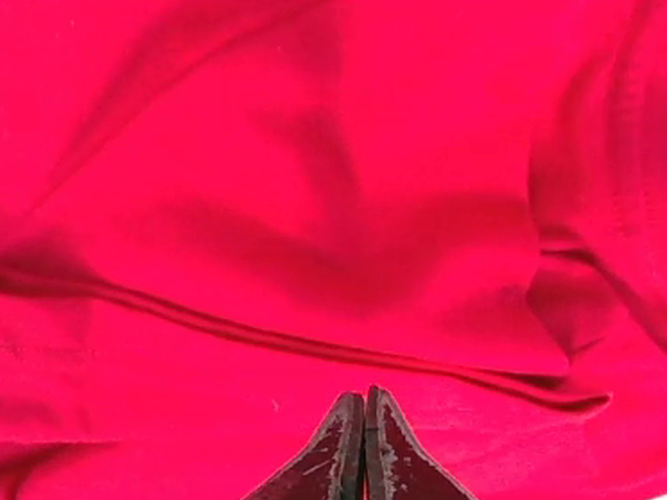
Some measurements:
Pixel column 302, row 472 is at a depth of 97mm.
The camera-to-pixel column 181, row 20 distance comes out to 159mm.
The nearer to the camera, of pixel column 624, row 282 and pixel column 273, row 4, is pixel column 273, row 4.
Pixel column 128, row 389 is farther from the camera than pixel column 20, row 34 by 33mm.
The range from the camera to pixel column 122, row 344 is 186mm.
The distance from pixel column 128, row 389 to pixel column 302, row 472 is 108mm.
